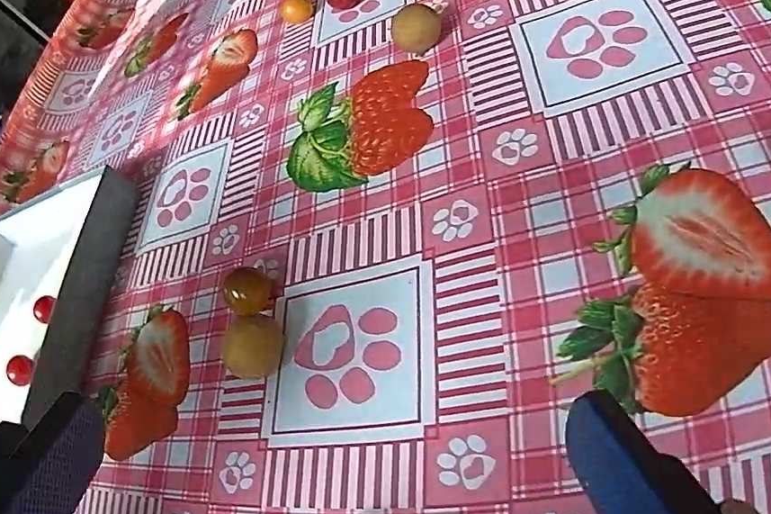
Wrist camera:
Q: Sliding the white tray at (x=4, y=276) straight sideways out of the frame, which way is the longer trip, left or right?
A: right
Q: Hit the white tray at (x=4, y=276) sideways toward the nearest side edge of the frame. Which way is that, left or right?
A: left
